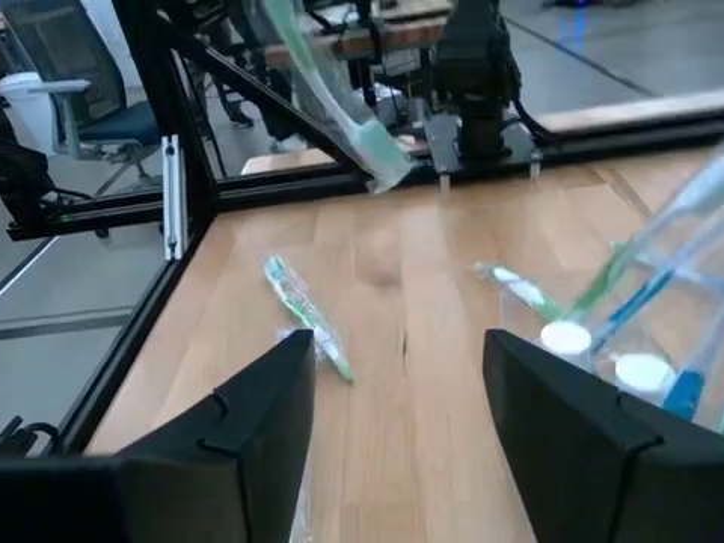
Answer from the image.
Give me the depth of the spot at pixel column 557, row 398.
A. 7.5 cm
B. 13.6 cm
A

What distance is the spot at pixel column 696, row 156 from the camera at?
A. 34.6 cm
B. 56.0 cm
B

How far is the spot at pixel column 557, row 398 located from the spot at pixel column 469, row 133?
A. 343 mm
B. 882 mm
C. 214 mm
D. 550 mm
D

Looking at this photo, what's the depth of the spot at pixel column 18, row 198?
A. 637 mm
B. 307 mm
A

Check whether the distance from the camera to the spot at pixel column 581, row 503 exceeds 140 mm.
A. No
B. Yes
A

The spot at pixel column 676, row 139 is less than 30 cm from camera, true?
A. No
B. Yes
A

